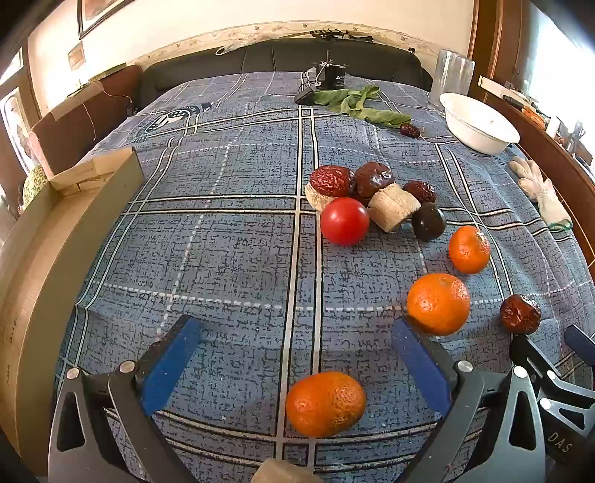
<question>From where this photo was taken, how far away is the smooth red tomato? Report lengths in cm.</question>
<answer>around 12.5 centimetres</answer>
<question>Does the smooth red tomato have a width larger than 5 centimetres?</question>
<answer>no</answer>
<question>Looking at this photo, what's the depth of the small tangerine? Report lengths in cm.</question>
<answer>around 6.6 centimetres</answer>
